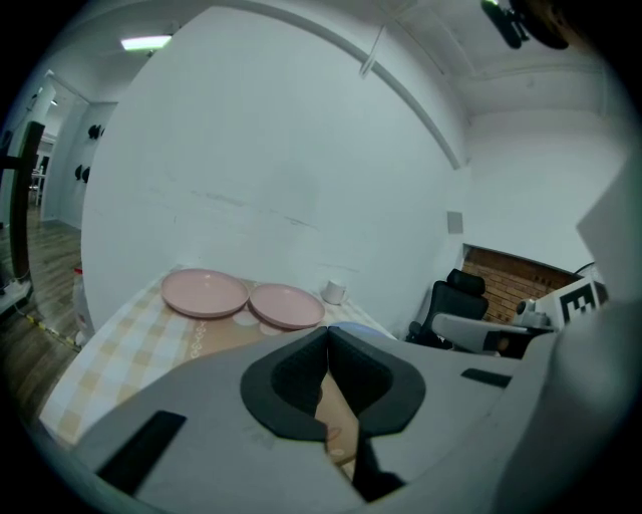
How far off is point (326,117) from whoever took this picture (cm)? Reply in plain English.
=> Measured from the camera, point (326,117) is 54.8 cm away.
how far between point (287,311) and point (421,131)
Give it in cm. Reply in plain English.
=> The real-world distance between point (287,311) and point (421,131) is approximately 144.9 cm.
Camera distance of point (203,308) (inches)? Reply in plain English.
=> In camera coordinates, point (203,308) has a depth of 12.3 in.
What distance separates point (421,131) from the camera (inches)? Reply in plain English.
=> The distance from the camera to point (421,131) is 32.6 in.
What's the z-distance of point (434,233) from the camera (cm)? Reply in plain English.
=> Measured from the camera, point (434,233) is 112.9 cm away.
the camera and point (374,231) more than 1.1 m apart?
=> No
